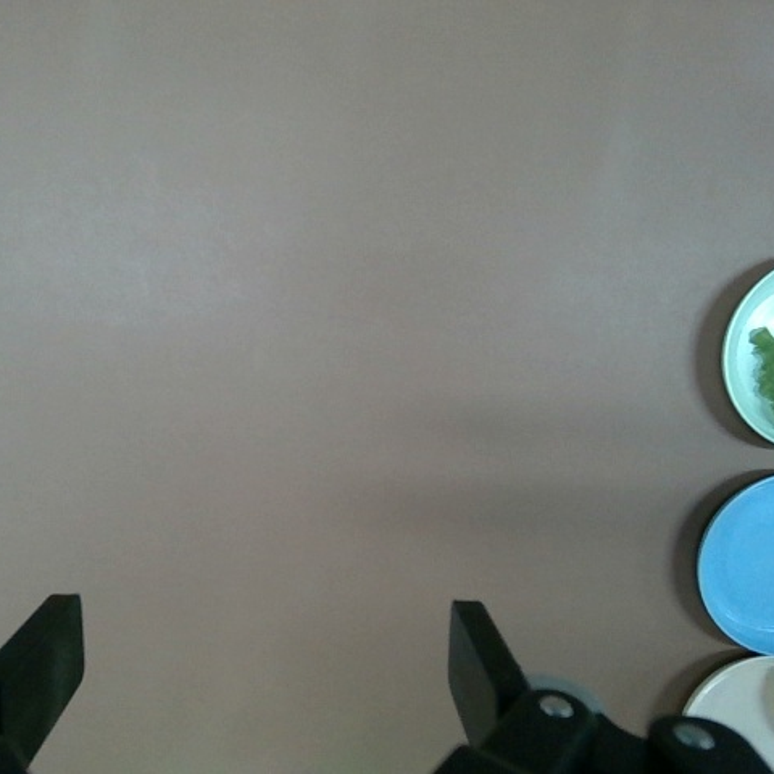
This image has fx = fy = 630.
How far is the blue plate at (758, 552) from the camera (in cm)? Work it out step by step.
True span ≈ 17.7 cm
Edge pixels: (757, 482), (757, 652)
Span in pixels = 652 − 482 = 170 px
Distance = focal length × true span ÷ span in pixels = 630 × 17.7 ÷ 170 = 65.6 cm
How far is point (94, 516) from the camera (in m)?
0.660
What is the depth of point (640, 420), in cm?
64.2
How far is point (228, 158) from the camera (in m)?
0.618
